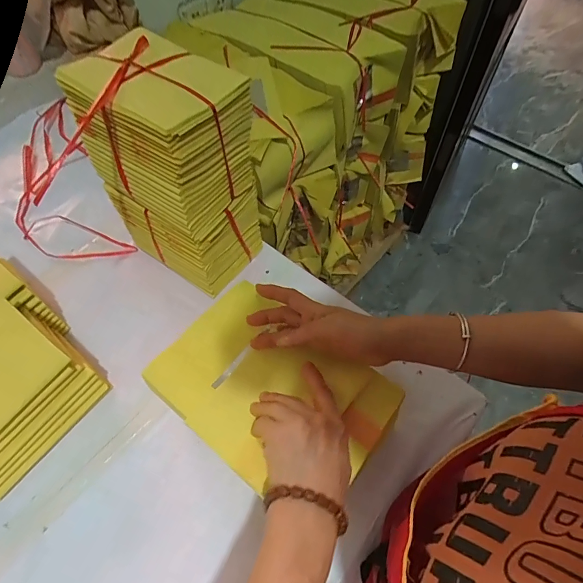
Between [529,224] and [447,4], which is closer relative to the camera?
[447,4]

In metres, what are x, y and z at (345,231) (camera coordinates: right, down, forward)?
(0.178, -0.200, 1.286)

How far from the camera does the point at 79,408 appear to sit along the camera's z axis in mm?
465

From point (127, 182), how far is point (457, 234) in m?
1.768

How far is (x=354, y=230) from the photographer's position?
1299 mm

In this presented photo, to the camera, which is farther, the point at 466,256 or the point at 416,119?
the point at 466,256

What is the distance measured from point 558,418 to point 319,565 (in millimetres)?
173

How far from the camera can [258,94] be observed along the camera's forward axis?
771 mm

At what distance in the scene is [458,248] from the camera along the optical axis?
177.0cm

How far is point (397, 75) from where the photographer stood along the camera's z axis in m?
0.894

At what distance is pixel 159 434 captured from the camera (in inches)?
18.18

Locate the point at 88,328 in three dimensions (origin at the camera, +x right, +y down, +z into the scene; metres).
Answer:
(-0.286, 0.052, 0.546)

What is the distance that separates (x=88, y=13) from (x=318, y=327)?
0.840m

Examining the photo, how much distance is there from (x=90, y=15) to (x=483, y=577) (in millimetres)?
1034

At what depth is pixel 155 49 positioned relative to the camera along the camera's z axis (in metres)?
0.419

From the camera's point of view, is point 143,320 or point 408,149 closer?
point 143,320

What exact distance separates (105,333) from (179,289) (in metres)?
0.118

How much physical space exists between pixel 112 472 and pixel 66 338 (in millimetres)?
188

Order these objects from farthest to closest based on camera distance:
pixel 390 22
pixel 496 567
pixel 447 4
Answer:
pixel 447 4 > pixel 390 22 > pixel 496 567

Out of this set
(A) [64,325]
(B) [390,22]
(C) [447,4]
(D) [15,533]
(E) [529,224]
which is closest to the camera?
(D) [15,533]

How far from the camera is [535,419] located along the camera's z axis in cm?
23.8

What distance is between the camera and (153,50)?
0.418 meters

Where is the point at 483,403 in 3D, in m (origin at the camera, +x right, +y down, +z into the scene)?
(0.241, 0.141, 0.487)
